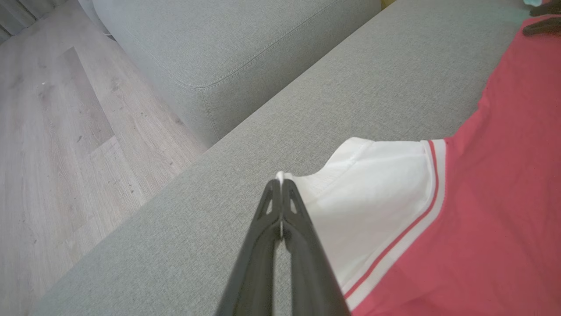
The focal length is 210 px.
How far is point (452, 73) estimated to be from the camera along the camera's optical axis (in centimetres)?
23.5

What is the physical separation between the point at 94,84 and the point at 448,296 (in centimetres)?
160.4

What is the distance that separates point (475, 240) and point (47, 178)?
52.27 inches

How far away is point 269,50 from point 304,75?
141 millimetres

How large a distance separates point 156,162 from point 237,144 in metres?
0.62

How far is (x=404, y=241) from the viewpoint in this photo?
0.16 m

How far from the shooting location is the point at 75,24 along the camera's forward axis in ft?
5.52

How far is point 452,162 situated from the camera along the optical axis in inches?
6.87

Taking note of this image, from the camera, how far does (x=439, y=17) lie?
0.966 feet

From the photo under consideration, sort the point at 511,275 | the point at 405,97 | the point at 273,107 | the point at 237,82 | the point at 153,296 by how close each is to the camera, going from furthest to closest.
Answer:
the point at 237,82 > the point at 273,107 > the point at 405,97 > the point at 153,296 > the point at 511,275

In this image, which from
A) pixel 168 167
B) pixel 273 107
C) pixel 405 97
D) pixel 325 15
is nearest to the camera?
pixel 405 97

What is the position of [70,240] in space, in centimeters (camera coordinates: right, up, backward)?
(-70.9, -24.8, -68.8)

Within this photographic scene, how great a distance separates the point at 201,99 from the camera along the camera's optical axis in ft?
1.34

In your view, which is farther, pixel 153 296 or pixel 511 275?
pixel 153 296

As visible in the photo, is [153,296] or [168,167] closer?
[153,296]

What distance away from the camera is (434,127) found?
0.21 m

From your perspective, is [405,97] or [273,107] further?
[273,107]

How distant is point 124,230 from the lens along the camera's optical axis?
0.26 m

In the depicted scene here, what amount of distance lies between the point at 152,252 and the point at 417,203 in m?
0.25

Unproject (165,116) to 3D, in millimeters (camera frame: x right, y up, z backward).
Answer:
(-475, 210, -881)

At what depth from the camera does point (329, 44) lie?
0.47m

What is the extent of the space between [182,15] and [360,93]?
47.5cm

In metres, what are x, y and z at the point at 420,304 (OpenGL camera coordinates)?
(0.096, -0.094, -0.142)
